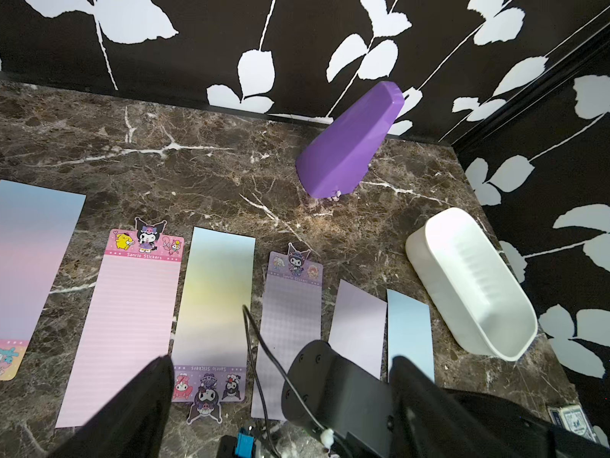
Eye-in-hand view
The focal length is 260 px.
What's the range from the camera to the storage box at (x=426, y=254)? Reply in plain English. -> The camera is 49.1 cm from the storage box at (x=426, y=254).
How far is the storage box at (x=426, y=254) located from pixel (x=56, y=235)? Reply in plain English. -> Somewhere around 56.4 cm.
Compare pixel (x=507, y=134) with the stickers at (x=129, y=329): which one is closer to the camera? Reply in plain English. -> That's the stickers at (x=129, y=329).
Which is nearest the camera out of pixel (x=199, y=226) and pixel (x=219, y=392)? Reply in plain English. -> Pixel (x=219, y=392) sits closer.
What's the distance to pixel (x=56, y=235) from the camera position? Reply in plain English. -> That's 28.5 cm.
